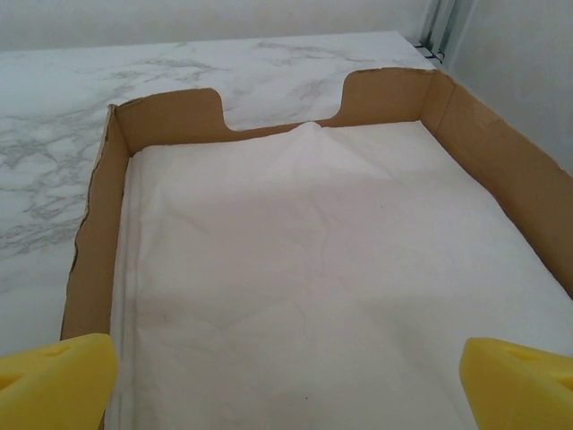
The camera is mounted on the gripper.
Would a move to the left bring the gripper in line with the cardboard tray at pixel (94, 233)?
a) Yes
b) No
a) Yes
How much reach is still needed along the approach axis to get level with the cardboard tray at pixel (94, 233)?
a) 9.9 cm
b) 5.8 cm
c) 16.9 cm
b) 5.8 cm
